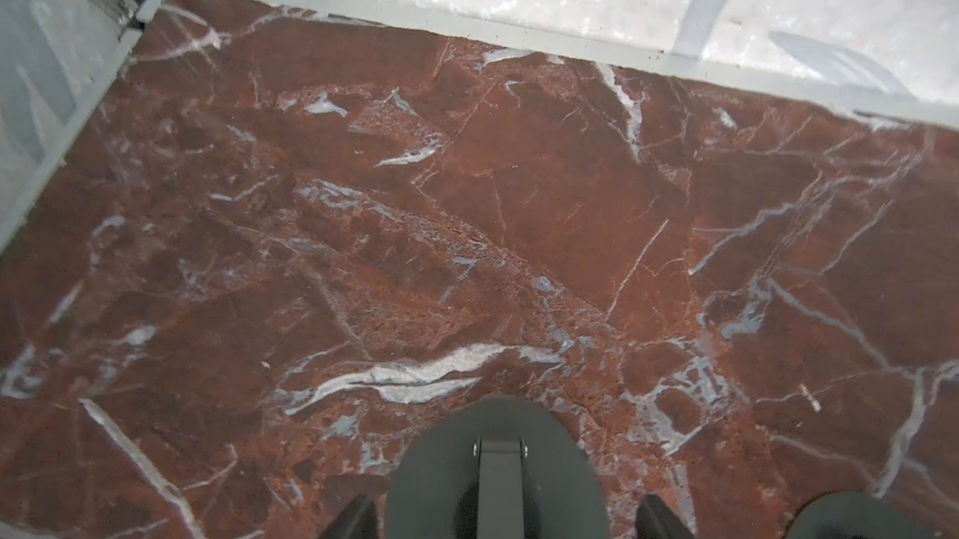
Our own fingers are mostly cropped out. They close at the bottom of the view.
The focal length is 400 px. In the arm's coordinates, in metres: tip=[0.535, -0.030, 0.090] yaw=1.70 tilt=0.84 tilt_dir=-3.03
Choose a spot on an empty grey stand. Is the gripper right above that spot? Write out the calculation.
Empty grey stand: pixel (433, 510)
Going straight down, the gripper lands at: (505, 490)
Gap right in the picture ≈ -0.028 m
Gap up in the picture ≈ -0.005 m
Picture right, in the arm's axes = (cos(yaw), sin(yaw)) = (cos(1.70), sin(1.70)) = (-0.129, 0.992)
Picture up, in the arm's axes = (-sin(yaw), cos(yaw)) = (-0.992, -0.129)
Move = gap right × picture right + gap up × picture up = -0.028 × (-0.129, 0.992) + (-0.005) × (-0.992, -0.129) = (0.009, -0.027) m
Goal = tip + move = (0.535, -0.030) + (0.009, -0.027) = (0.544, -0.057) m
Distance to move = √(0.009² + (-0.027)²) = 0.028 m
Lined up (within 0.02 m)? 0.028 ≥ 0.02, so no
